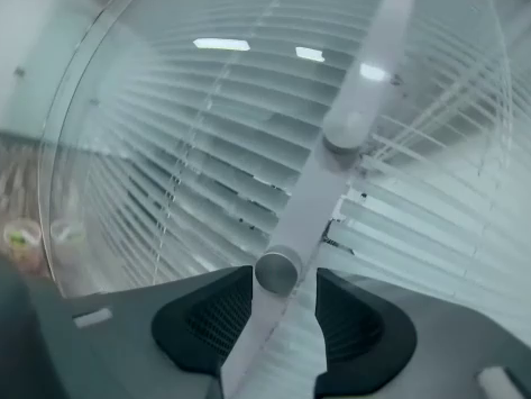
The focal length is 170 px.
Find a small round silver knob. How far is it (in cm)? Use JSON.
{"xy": [276, 271], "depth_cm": 10.9}
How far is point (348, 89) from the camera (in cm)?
10.3
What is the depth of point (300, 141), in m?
0.154
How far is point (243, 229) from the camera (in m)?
0.165
